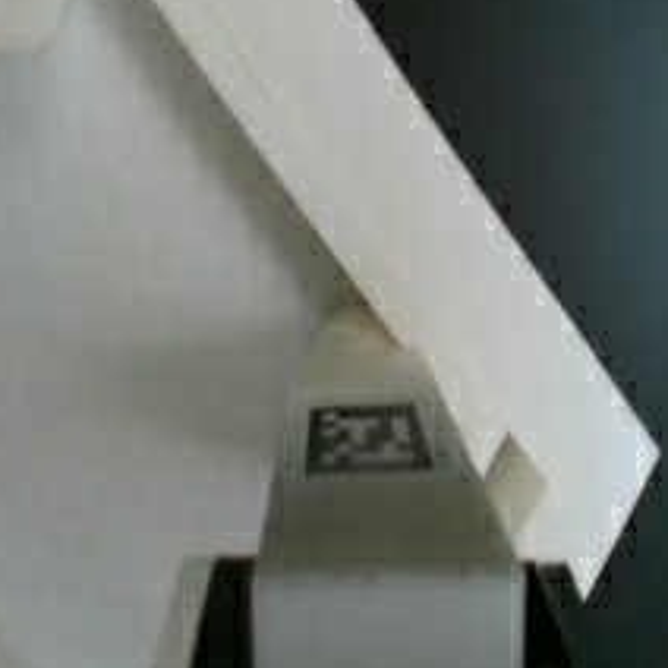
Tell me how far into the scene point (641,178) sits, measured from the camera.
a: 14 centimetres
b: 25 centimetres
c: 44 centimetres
a

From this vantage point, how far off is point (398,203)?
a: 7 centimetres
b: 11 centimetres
b

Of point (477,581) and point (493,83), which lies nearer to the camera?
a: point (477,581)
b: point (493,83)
a

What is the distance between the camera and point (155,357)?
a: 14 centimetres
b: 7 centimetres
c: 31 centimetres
a

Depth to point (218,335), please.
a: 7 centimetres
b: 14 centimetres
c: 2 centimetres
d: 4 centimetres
b

